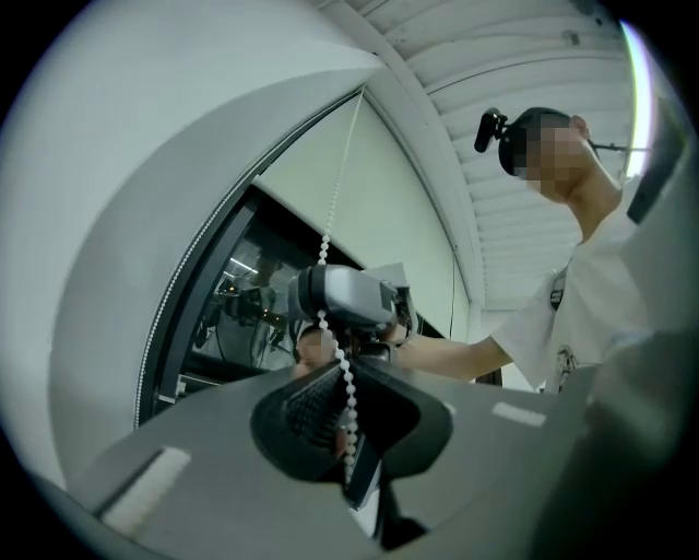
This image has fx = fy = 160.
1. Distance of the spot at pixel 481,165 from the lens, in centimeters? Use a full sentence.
From where the picture was taken, the spot at pixel 481,165 is about 98.5 centimeters away.
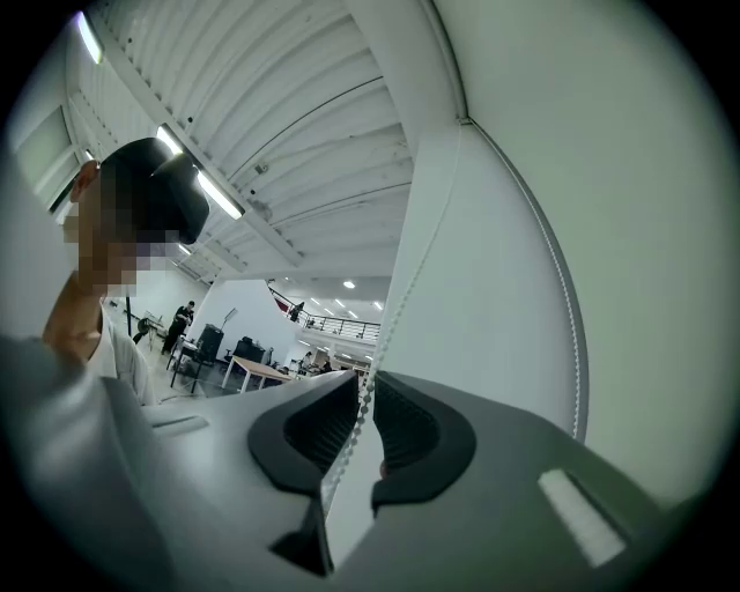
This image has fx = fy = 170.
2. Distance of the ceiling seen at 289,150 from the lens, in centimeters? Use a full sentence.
From where the picture was taken, the ceiling seen at 289,150 is about 106.4 centimeters away.
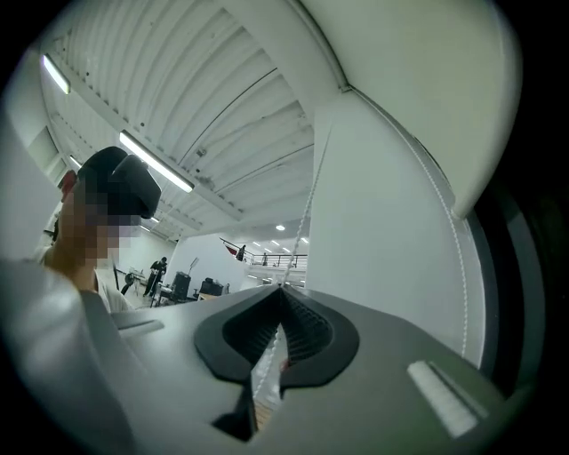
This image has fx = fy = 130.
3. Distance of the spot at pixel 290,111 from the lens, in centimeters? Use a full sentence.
From where the picture was taken, the spot at pixel 290,111 is about 90.2 centimeters away.
